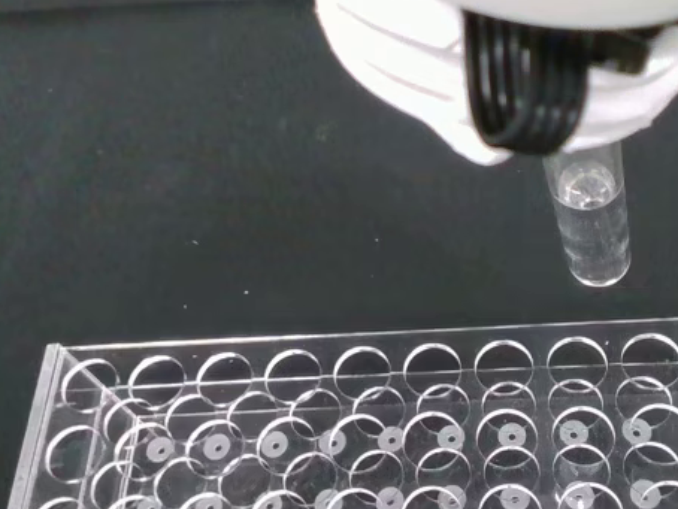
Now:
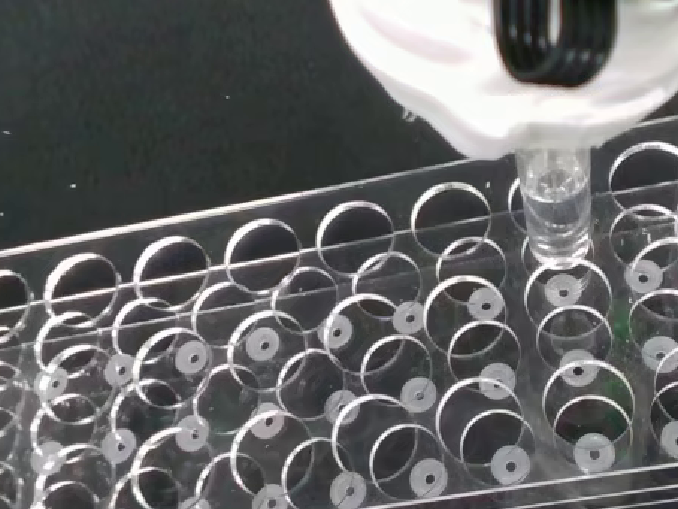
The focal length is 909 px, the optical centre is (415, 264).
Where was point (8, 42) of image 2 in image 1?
[202, 171]
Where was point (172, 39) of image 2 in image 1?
[336, 189]
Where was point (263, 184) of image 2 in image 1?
[399, 312]
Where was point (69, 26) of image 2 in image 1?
[254, 166]
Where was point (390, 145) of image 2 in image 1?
[504, 297]
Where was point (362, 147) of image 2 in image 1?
[481, 295]
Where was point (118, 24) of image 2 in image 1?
[294, 171]
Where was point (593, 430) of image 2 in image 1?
out of view
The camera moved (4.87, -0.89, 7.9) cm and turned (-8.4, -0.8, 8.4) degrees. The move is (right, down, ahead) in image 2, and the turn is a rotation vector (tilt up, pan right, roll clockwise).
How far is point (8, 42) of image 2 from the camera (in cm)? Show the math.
Match in image 1: (202, 171)
Lens distortion: small
Without the rotation = (202, 171) rotated by (8.4, 0.8, -8.4) degrees = (189, 67)
Parallax in x = 189 - 8 = 181 px
Pixels from centre = 189 - 415 = -226 px
Depth = (focal length · move right - pixels from centre · move ahead) / parallax = (909 · 4.87 - (-226) · 7.9) / 181 = (4426.83 - (-1785.4)) / 181 = 6212.23 / 181 = 34.3 cm
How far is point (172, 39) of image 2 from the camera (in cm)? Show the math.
Match in image 1: (336, 189)
Lens distortion: small
Without the rotation = (336, 189) rotated by (8.4, 0.8, -8.4) degrees = (327, 65)
Parallax in x = 327 - 172 = 155 px
Pixels from centre = 327 - 415 = -88 px
Depth = (focal length · move right - pixels from centre · move ahead) / parallax = (909 · 4.87 - (-88) · 7.9) / 155 = (4426.83 - (-695.2)) / 155 = 5122.03 / 155 = 33.0 cm
